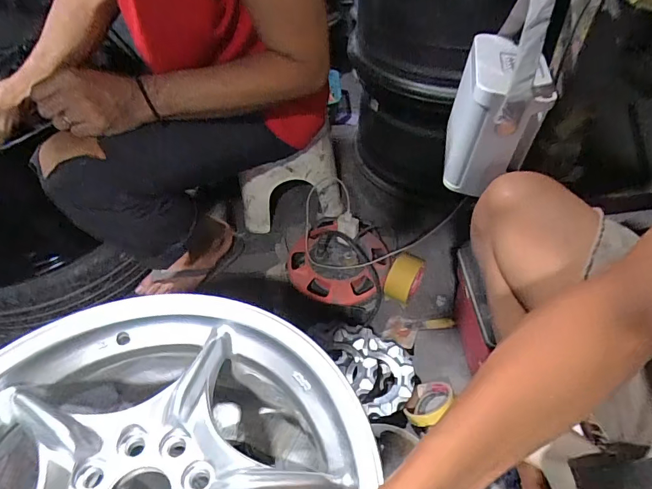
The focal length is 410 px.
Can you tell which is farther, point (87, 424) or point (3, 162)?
point (3, 162)

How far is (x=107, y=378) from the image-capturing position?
47.8 centimetres

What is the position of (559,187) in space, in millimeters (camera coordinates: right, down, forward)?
(259, -63, 457)

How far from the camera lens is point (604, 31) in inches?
18.75

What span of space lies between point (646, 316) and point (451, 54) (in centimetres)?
57.8

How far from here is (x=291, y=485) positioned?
0.350 meters

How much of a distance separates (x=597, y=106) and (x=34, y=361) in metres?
0.746

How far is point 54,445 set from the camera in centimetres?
36.1

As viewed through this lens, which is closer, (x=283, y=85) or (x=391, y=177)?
(x=283, y=85)

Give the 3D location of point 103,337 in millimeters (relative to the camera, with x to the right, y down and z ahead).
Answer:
(-247, 103, 456)

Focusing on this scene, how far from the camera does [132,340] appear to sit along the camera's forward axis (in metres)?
0.469

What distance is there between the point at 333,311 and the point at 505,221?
39.6 cm

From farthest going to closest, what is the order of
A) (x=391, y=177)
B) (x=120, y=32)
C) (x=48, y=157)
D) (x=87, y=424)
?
(x=391, y=177)
(x=120, y=32)
(x=48, y=157)
(x=87, y=424)

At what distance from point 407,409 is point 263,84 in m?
0.551

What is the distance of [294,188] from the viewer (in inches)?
36.21

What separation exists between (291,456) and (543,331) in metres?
0.343

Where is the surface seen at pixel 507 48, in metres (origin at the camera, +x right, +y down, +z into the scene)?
(0.258, -0.279, 0.584)

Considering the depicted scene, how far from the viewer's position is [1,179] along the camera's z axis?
2.391 ft

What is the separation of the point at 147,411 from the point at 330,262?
0.447 meters

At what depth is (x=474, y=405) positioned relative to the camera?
29.4cm

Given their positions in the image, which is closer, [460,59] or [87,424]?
[87,424]

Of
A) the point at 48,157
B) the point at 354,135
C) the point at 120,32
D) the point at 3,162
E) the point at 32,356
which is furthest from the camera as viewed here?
the point at 354,135

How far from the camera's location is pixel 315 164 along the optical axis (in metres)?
0.878
